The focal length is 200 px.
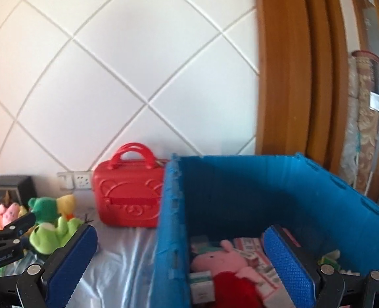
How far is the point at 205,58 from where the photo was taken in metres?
0.728

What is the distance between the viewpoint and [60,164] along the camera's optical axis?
0.725 metres

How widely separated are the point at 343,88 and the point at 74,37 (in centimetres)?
116.7

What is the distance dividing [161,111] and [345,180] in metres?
0.954

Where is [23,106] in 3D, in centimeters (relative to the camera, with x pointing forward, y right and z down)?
(62.2, -69.0, -21.3)

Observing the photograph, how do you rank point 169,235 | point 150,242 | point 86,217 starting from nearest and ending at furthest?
point 169,235 → point 150,242 → point 86,217

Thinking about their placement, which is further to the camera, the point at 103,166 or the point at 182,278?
the point at 103,166

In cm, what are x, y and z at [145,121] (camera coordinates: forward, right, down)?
(75.2, -16.6, -12.6)

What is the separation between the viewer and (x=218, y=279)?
1.056ft

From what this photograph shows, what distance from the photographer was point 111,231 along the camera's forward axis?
66.1cm

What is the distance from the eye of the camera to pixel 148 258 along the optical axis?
21.13 inches

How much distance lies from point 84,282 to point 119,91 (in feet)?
2.141

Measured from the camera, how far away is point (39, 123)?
66.1 cm

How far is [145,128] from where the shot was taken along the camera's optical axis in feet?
2.498

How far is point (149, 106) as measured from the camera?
741 millimetres

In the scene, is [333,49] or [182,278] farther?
[333,49]

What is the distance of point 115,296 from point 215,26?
95.9 cm

